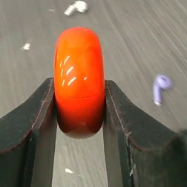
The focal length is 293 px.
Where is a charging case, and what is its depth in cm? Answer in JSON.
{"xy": [79, 81], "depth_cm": 11.0}
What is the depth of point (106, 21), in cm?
39.3
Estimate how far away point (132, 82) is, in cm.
32.8
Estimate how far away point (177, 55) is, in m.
0.33
